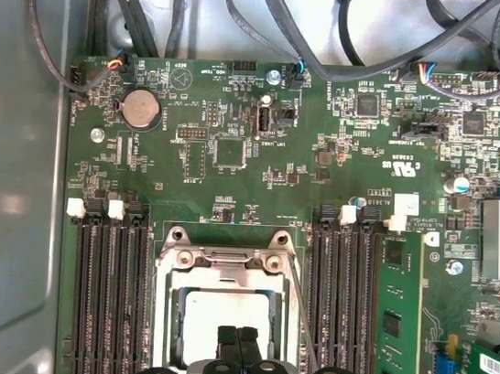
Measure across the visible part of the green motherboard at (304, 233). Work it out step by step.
True size ≈ 22.4 cm
Edge pixels: (64, 233), (481, 233)
Size in the image = 481 − 64 = 417 px
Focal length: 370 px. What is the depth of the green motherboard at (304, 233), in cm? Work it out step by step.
Distance from the camera = focal length × true size ÷ size in the image = 370 × 22.4 ÷ 417 = 19.9 cm
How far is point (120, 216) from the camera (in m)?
0.18
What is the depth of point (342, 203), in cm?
19.5
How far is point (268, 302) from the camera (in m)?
0.19
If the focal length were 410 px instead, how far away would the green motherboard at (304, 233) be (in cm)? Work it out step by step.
Distance from the camera = focal length × true size ÷ size in the image = 410 × 22.4 ÷ 417 = 22.0 cm
